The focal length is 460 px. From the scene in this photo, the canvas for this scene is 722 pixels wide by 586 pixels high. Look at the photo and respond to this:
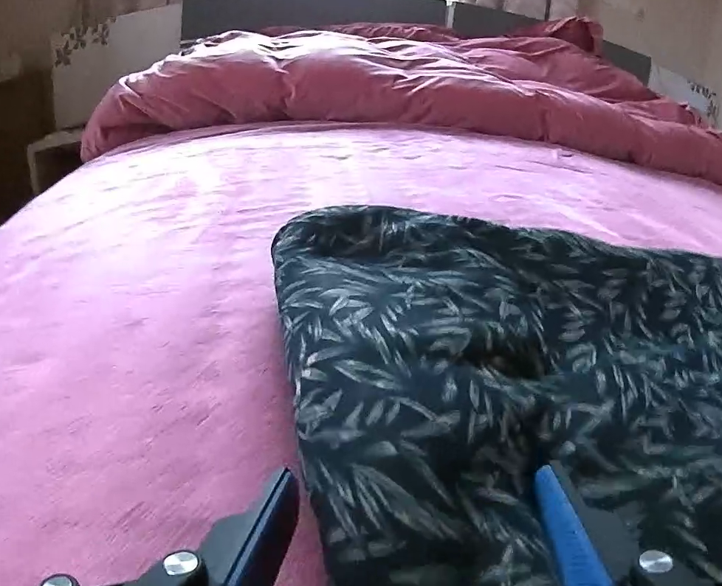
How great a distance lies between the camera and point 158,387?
0.579ft

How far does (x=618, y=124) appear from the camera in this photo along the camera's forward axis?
90.4cm

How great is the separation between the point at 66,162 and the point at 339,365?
64.52 inches

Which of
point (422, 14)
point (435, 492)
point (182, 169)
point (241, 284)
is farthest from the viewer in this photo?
point (422, 14)

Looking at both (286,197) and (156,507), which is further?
(286,197)

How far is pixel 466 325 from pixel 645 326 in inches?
3.67

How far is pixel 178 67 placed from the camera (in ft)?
2.613

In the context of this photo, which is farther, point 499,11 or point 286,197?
point 499,11

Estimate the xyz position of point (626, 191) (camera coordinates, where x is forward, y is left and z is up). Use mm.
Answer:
(589, -390, 168)

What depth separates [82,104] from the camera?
1358 mm

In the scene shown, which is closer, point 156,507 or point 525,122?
point 156,507

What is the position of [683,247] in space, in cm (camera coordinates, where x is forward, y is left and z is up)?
(39.8, -34.2, 6.3)

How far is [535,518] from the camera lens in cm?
8.7

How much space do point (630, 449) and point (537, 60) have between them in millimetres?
1430

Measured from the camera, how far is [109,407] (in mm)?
165

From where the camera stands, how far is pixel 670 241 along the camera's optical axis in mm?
408

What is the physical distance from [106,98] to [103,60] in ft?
2.650

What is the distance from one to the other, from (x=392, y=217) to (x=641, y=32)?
86.26 inches

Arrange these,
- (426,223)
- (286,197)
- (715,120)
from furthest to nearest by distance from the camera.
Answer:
1. (715,120)
2. (286,197)
3. (426,223)

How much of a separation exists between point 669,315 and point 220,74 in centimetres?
86.5

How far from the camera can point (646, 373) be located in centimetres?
13.3

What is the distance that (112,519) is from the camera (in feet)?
0.394

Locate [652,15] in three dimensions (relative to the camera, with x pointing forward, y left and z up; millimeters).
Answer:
(1527, -1297, 1406)
